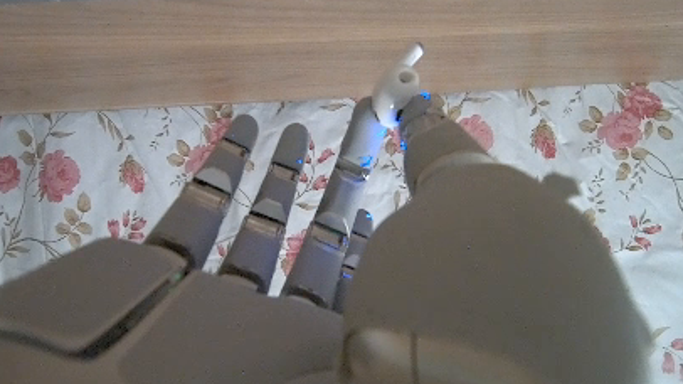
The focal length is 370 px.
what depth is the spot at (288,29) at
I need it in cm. 32.8 cm
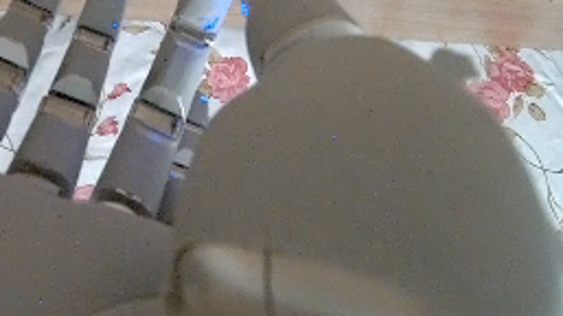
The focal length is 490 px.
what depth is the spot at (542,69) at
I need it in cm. 64.5 cm
